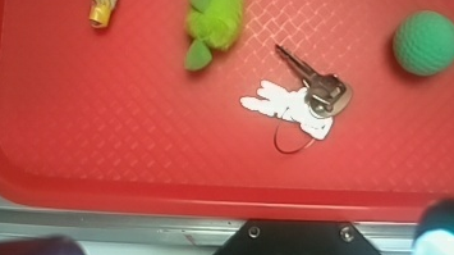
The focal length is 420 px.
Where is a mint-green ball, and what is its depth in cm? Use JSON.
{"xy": [427, 44], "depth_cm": 25.1}
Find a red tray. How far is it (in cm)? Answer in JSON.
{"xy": [260, 180], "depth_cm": 27.9}
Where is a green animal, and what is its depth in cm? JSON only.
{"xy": [214, 7], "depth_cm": 24.7}
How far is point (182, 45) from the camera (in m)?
0.28
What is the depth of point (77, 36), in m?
0.28
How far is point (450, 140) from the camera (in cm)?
28.4
